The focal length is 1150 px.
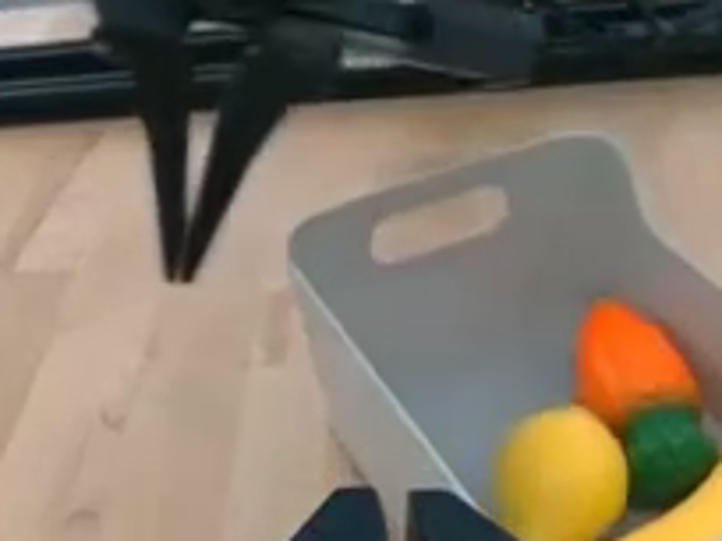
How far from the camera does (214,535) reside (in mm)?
406

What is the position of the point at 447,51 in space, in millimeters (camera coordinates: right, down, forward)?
(25, -64, 343)

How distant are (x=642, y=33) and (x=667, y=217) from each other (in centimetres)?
15.1

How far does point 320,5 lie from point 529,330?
0.169 meters

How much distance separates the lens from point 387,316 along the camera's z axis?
425 mm

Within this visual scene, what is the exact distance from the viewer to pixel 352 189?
0.587 meters

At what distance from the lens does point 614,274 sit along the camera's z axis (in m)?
0.436

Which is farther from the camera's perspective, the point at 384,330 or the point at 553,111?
the point at 553,111

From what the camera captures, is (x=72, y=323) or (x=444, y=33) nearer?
(x=444, y=33)

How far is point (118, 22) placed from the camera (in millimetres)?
321

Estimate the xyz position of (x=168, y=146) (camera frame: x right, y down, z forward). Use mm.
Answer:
(-59, -37, 346)

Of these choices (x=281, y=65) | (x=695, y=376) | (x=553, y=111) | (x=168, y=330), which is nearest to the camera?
(x=281, y=65)

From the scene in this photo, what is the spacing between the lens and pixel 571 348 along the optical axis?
443mm

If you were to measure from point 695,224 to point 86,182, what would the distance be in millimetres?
315

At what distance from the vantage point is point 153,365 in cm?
48.7

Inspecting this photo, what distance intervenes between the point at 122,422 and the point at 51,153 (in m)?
0.245

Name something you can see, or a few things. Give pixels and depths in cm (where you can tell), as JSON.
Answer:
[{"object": "curved yellow banana", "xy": [706, 514]}, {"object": "small yellow lemon", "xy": [560, 479], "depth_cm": 36.2}]

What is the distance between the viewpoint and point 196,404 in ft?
1.520
